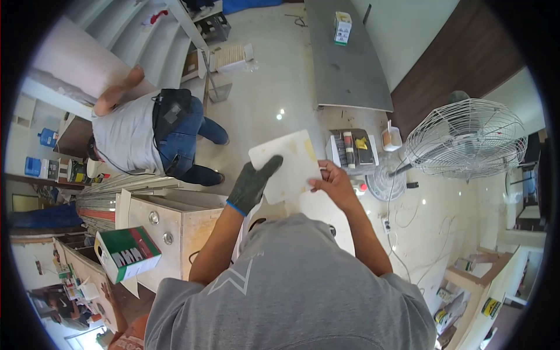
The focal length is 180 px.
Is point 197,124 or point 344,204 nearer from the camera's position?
point 344,204

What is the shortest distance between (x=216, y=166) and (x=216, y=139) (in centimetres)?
23.0

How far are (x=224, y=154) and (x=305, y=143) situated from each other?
1193mm

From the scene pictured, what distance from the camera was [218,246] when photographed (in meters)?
0.34

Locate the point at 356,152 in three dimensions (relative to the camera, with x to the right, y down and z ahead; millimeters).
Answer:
(502, -200, 1071)

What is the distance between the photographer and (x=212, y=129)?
1.26 metres

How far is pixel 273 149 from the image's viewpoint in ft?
1.22

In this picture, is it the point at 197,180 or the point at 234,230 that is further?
the point at 197,180

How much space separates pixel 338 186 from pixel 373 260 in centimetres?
19.4

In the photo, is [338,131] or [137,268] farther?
[338,131]

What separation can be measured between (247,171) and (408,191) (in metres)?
1.45

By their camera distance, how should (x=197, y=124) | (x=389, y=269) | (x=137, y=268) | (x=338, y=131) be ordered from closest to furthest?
(x=389, y=269)
(x=137, y=268)
(x=197, y=124)
(x=338, y=131)

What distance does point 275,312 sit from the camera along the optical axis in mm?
160

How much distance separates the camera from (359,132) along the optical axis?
1.10 meters

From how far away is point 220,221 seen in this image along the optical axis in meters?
0.35

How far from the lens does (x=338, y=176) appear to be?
0.38 metres

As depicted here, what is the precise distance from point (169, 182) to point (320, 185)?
63.60 inches

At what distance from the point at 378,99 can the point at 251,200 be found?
38.98 inches

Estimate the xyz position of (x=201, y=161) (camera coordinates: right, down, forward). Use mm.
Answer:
(-683, -194, 1464)

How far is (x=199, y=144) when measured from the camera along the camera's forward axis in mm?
1417

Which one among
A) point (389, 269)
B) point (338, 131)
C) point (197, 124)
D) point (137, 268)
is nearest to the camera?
point (389, 269)

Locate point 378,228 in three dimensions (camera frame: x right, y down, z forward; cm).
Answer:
(80.7, 36.7, 126.6)

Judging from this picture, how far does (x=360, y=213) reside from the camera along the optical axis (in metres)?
0.37
